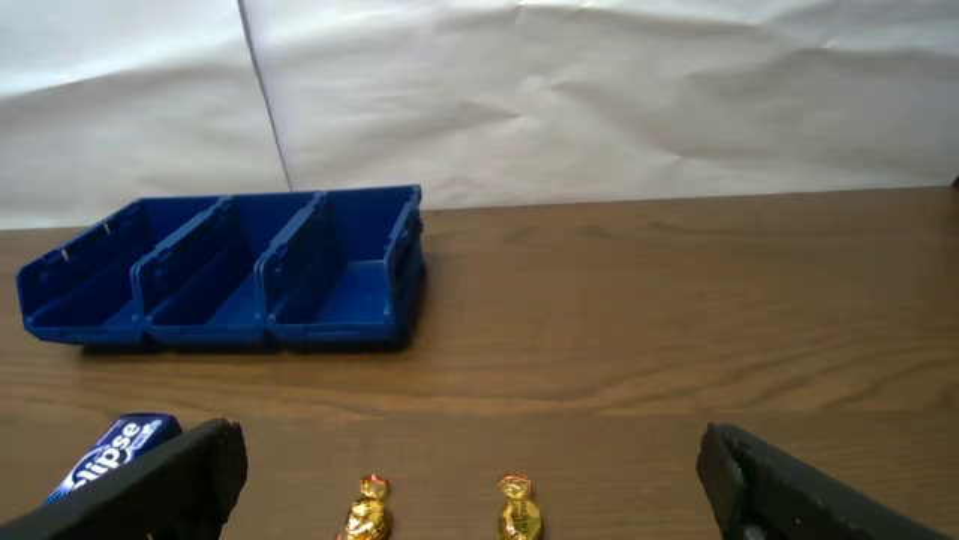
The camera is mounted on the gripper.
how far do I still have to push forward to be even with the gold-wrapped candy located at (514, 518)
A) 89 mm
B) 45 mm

A

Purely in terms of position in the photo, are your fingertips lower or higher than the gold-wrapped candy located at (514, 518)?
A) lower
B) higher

B

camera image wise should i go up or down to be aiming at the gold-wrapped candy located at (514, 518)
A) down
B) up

A

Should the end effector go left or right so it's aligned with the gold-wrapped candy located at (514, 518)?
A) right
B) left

A

